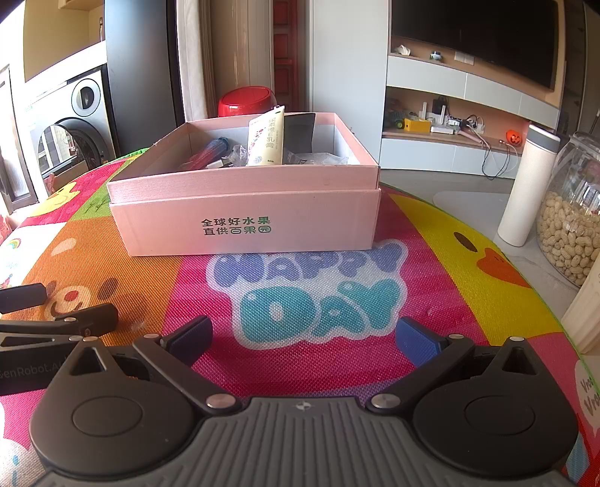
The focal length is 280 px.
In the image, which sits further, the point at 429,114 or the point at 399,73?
the point at 429,114

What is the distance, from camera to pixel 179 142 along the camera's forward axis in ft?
0.949

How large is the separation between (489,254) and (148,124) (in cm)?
129.4

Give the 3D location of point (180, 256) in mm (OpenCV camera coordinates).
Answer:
(-97, 3, 205)

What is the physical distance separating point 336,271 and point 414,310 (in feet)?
0.196

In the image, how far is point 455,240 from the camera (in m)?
0.228

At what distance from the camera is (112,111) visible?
92.6 centimetres

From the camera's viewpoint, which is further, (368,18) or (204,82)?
(368,18)

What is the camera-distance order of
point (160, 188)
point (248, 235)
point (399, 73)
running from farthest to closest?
point (399, 73) > point (248, 235) > point (160, 188)

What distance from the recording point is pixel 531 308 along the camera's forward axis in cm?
16.5

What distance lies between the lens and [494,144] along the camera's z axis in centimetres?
169.5

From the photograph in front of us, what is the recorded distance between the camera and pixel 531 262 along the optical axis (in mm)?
386

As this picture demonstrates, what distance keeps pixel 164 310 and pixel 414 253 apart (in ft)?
0.607

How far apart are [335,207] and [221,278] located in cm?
9.1

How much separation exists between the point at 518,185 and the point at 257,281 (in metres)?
0.477

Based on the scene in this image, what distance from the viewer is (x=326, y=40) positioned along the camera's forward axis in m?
1.210

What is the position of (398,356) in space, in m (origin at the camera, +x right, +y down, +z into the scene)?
(0.051, 0.056, 0.138)

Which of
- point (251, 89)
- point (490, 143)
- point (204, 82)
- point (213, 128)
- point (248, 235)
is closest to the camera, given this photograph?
point (248, 235)

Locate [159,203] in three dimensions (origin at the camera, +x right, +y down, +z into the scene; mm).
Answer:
(-100, -34, 174)

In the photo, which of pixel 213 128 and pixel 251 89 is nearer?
pixel 213 128

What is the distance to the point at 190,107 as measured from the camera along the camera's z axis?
3.237 feet

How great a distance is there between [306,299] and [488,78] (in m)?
2.118

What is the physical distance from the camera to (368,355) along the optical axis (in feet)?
0.457
